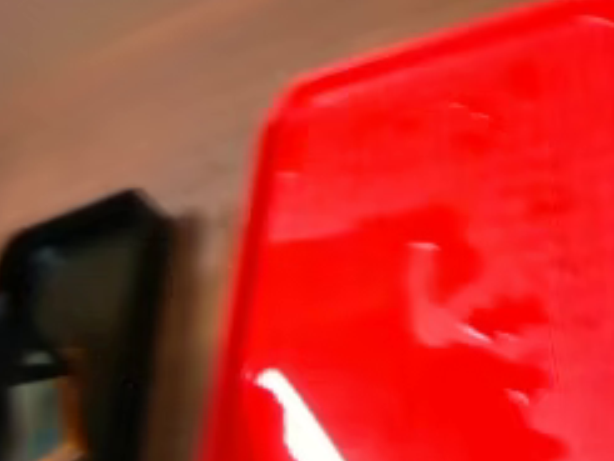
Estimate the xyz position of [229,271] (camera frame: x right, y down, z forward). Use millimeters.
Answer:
(-56, 30, 616)

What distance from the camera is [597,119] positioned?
1.562 feet

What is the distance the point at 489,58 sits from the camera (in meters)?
0.548

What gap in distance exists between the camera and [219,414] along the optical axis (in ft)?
1.807

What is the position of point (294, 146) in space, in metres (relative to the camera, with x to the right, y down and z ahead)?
(-0.008, -0.065, 0.630)

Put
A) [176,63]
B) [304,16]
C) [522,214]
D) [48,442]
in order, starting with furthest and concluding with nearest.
[176,63], [304,16], [48,442], [522,214]

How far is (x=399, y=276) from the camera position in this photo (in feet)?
1.692

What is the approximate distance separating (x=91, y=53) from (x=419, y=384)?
1.928 feet

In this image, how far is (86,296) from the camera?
0.699 metres

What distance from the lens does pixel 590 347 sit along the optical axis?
42.0 cm

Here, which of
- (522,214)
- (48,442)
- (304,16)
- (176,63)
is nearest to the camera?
(522,214)

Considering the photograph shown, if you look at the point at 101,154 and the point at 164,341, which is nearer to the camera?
the point at 164,341

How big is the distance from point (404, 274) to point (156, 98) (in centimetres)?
37.0

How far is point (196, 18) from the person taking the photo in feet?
2.635

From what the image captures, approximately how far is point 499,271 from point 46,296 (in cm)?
42.9

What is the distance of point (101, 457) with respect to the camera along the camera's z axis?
55.6cm

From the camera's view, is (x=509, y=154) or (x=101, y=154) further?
(x=101, y=154)

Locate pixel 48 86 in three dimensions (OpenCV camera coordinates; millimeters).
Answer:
(-283, -160, 922)

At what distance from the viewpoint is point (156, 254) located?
0.644 metres

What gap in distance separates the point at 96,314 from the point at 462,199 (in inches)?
12.89

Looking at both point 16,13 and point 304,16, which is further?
point 16,13

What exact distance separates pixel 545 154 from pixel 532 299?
0.311ft
